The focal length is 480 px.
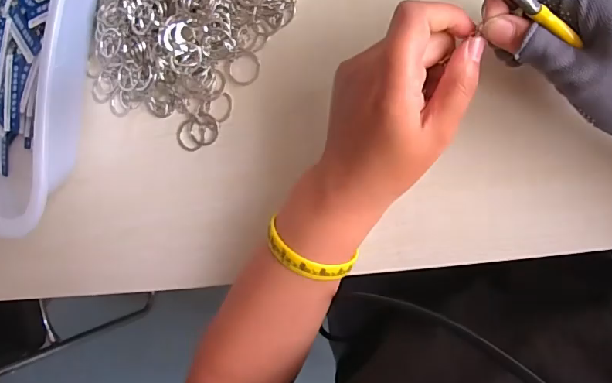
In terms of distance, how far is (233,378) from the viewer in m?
0.320

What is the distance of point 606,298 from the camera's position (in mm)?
275

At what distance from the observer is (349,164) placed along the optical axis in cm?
26.2

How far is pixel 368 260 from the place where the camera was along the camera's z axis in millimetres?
340

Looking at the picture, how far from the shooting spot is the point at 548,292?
1.010 feet

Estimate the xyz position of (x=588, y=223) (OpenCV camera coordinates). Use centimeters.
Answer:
(19.4, 1.9, 28.7)

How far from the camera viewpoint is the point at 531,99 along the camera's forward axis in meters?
0.277

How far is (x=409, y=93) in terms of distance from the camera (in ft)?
0.752

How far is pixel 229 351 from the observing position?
322 mm

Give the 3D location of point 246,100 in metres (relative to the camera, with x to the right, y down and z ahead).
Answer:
(-0.046, -0.068, 0.354)

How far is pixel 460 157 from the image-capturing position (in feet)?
0.994
